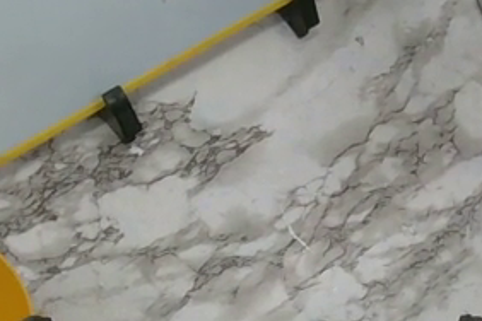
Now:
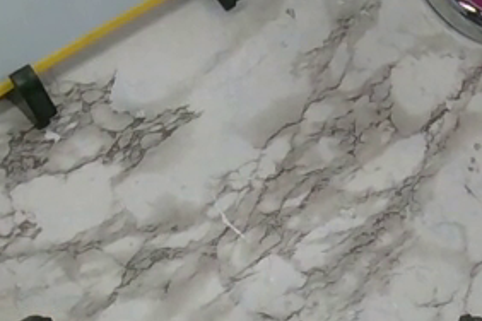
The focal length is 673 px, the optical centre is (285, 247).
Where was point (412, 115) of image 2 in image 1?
[475, 138]
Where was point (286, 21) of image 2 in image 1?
[355, 48]
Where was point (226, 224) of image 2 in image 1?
[292, 236]
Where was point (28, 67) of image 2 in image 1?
[118, 88]
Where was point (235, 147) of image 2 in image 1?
[303, 165]
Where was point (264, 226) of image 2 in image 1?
[328, 239]
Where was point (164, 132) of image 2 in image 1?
[238, 149]
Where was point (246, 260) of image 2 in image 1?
[311, 270]
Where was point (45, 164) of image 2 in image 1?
[129, 176]
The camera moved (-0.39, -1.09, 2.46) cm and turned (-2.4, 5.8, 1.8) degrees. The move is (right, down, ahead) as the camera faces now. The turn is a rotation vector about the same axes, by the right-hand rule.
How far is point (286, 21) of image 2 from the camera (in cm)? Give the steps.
Same point in image 1: (355, 48)
Lens distortion: small
Without the rotation = (355, 48) rotated by (2.4, -5.8, -1.8) degrees = (280, 17)
Disparity in x = 280 - 286 = -6 px, too small to triangulate
Depth: about 46.4 cm
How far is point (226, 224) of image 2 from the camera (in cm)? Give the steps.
Same point in image 1: (292, 236)
Lens distortion: small
Without the rotation = (292, 236) rotated by (2.4, -5.8, -1.8) degrees = (223, 209)
Disparity in y = 209 - 224 = -15 px
Pixels from centre = 209 - 247 = -38 px
Depth = (focal length * move down - pixels from centre * move ahead) / disparity = (673 * (-1.09) - (-38) * 2.46) / (-15) = (-733.57 - (-93.48)) / (-15) = -640.09 / (-15) = 42.7 cm
